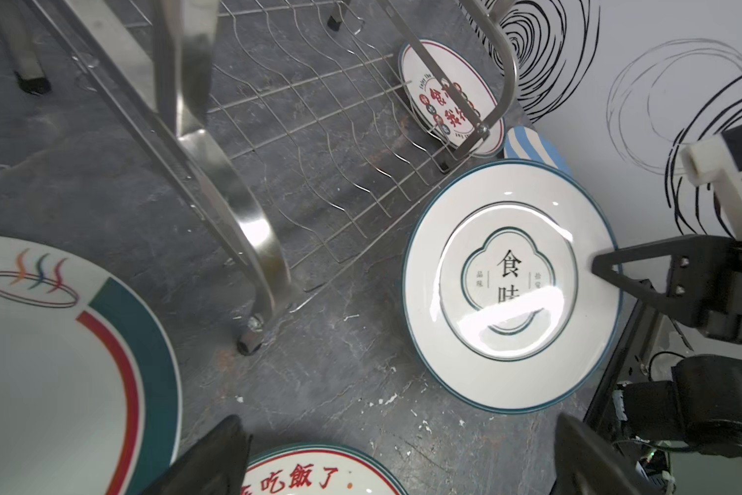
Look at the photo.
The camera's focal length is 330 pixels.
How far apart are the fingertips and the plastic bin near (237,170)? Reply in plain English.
I don't see any plastic bin in this image.
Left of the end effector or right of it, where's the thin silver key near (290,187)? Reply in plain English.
I don't see the thin silver key anywhere in the frame.
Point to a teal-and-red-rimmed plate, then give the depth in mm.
(34,376), 178 millimeters
